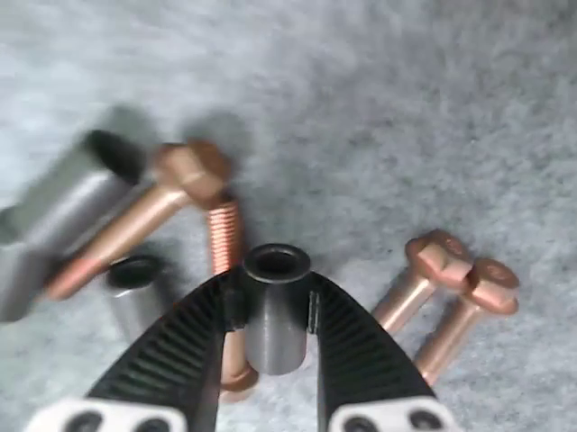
larger camera distance the surface at (480,258) or the surface at (403,83) - the surface at (480,258)
larger camera distance the surface at (335,366) or the loose sleeve at (136,292) - the loose sleeve at (136,292)
larger camera distance the surface at (247,24) or the surface at (459,320) - the surface at (459,320)
viewer distance to the dark sleeve at (275,328) - 11 centimetres
3D dist the loose sleeve at (136,292) to the surface at (403,83) - 9 centimetres
the surface at (154,60) depth estimate - 10 centimetres
the surface at (154,60) ↔ the dark sleeve at (275,328) distance - 8 centimetres
